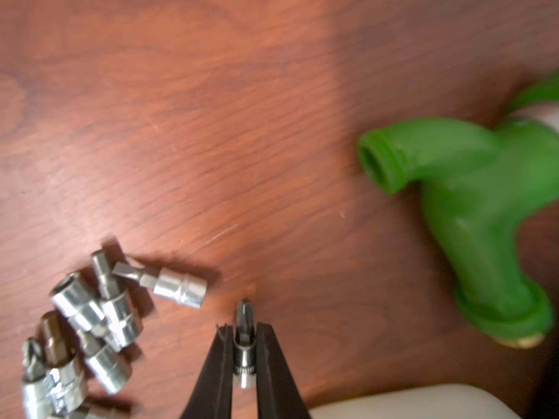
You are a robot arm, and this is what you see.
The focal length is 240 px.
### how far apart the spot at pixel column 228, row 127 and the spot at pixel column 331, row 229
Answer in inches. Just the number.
2.1

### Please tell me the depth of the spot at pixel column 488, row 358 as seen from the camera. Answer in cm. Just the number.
15.2

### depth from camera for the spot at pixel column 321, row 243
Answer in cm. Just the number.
9.8

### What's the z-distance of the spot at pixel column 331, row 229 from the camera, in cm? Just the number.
9.7

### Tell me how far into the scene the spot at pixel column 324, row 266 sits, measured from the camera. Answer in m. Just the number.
0.102

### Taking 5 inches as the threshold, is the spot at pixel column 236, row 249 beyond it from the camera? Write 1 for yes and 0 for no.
0

